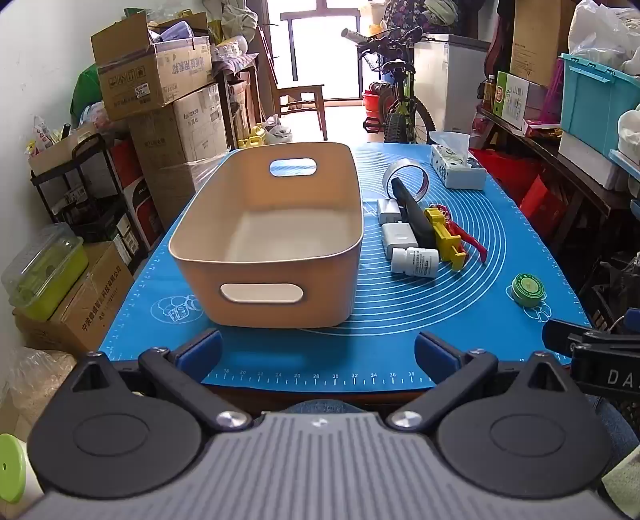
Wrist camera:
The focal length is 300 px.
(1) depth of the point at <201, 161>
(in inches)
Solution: 43.2 inches
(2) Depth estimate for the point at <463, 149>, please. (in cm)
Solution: 51.6 centimetres
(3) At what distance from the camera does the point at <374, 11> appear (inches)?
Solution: 75.5 inches
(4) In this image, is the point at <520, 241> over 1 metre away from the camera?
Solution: nope
